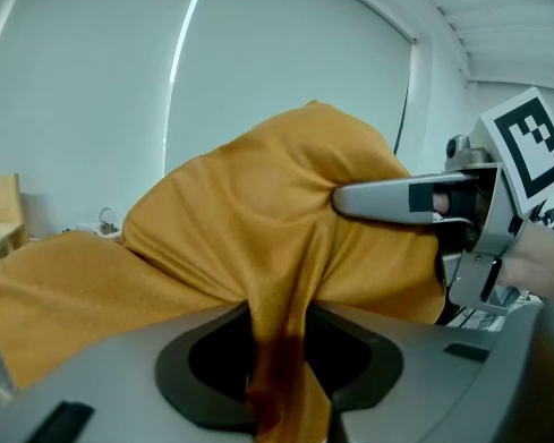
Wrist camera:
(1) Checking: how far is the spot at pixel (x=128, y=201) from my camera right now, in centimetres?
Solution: 76.1 cm.
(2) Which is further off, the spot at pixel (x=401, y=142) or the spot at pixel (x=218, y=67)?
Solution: The spot at pixel (x=401, y=142).
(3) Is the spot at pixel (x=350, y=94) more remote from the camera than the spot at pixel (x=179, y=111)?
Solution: Yes.
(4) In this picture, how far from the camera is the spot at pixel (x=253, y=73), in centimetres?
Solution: 72.8 cm.
